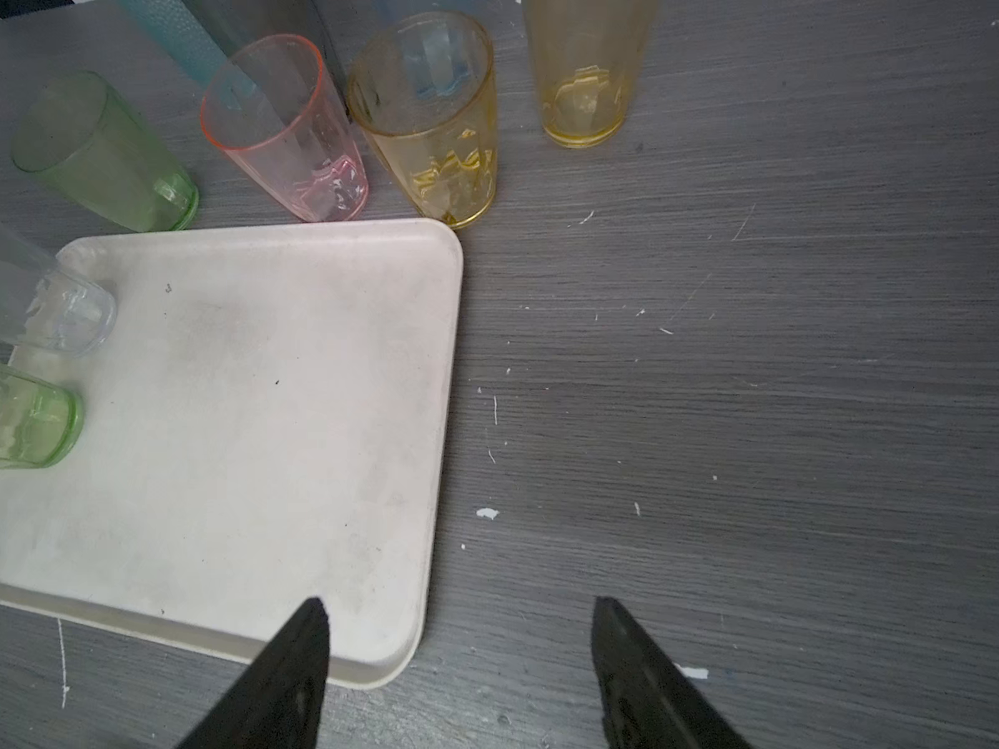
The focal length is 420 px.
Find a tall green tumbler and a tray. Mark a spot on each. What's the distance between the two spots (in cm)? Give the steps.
Tall green tumbler: pixel (85, 149), depth ≈ 28.1 cm
Tray: pixel (239, 492), depth ≈ 27.9 cm
Gap in the image plane ≈ 23.8 cm
Depth gap = 28.1 - 27.9 = 0.2 cm
Straight-line distance = √(gap in the image plane² + depth gap²) = √(23.8² + 0.2²) = 23.8 cm
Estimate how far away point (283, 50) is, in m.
0.269
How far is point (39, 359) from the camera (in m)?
0.352
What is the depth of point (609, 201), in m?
0.283
